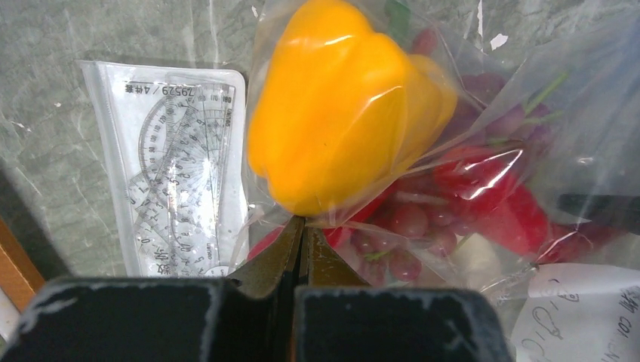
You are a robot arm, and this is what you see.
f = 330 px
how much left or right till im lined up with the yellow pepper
2cm right
